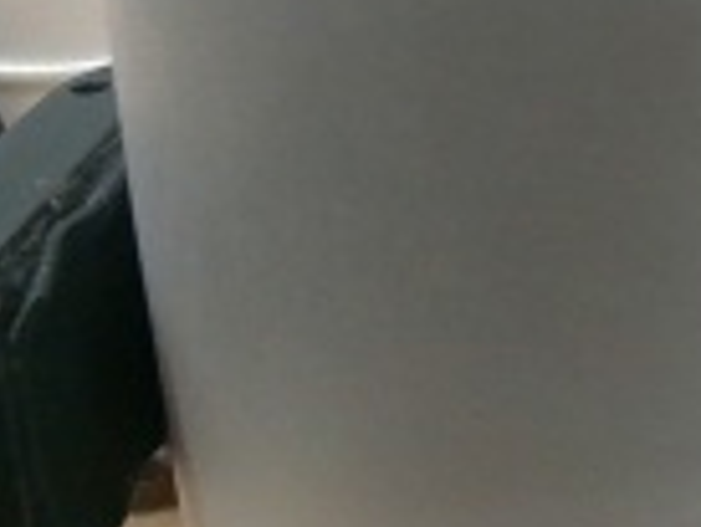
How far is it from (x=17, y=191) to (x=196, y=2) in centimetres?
3.1

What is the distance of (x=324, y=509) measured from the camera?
70 millimetres

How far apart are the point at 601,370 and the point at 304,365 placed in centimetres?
1.7

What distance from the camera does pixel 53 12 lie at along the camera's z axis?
0.644 ft

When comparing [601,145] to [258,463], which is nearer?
[601,145]

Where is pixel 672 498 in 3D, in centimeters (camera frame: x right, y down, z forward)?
(1.8, 1.3, 6.0)

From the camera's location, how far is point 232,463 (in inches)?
2.97

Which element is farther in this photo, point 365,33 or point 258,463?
point 258,463

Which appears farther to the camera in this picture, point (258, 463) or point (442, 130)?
point (258, 463)

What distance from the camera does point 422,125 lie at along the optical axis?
2.03 inches

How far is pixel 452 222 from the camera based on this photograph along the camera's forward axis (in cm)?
5.4

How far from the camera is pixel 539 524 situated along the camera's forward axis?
0.207 feet

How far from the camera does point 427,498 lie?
6.5 cm

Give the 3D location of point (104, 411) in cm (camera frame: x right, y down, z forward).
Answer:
(-1.7, 1.0, 8.7)

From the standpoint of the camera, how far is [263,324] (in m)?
0.07

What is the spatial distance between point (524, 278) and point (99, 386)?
4.2cm

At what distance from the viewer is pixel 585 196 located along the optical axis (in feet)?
0.17

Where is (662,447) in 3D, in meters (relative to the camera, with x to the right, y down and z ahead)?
(0.016, 0.010, 0.058)

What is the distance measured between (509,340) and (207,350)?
0.075 feet

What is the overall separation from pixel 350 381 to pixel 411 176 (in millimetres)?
14
